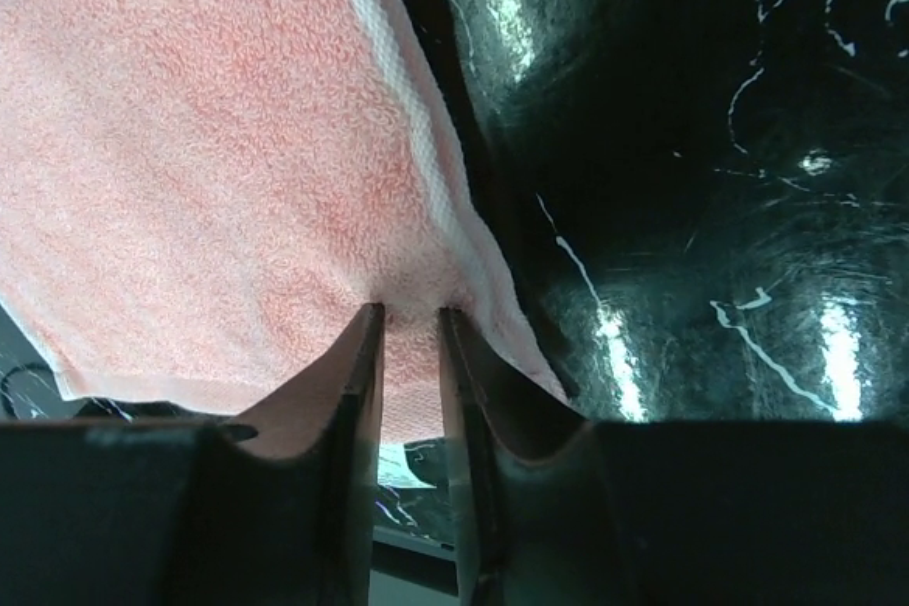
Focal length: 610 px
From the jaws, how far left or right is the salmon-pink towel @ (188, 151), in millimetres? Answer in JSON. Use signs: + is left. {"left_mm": 54}
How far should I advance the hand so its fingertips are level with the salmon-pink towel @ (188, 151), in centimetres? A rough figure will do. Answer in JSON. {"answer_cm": 3}
